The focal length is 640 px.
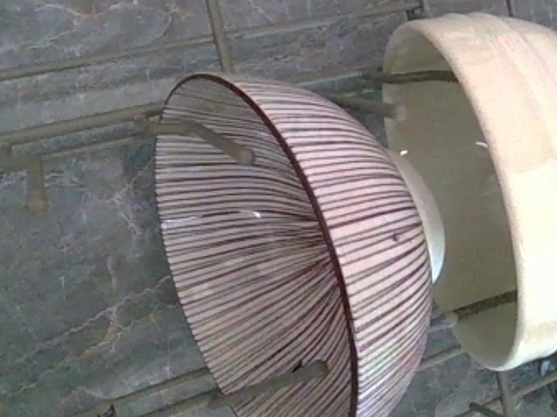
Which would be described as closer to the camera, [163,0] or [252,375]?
[252,375]

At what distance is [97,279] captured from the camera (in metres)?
0.253

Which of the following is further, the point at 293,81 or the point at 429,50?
the point at 293,81

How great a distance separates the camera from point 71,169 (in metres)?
0.249

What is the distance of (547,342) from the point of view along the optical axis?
0.174m

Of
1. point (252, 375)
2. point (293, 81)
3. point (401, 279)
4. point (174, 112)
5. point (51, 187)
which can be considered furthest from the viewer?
point (293, 81)

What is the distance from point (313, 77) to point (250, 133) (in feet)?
0.282

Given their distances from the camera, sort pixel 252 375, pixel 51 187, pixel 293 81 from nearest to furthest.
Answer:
pixel 252 375 → pixel 51 187 → pixel 293 81

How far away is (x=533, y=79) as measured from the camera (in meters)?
0.165

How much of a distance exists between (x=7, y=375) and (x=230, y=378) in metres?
0.087

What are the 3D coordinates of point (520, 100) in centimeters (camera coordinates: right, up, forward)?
(6.2, 2.8, 16.1)

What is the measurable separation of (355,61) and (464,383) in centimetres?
16.4

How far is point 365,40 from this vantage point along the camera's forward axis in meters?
0.291

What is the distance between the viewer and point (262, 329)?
8.75 inches

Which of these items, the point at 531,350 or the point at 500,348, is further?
the point at 500,348

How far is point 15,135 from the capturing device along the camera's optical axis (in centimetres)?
22.8

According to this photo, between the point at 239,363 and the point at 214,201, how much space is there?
5.6 cm

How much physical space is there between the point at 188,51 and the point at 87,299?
0.107 metres

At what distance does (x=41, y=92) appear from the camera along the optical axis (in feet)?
0.805

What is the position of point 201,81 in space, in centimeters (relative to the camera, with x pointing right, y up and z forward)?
(-2.1, 3.5, 17.5)

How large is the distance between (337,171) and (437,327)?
6.68 inches

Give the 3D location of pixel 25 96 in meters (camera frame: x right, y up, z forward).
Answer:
(-0.095, 0.042, 0.243)

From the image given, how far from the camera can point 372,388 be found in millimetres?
146
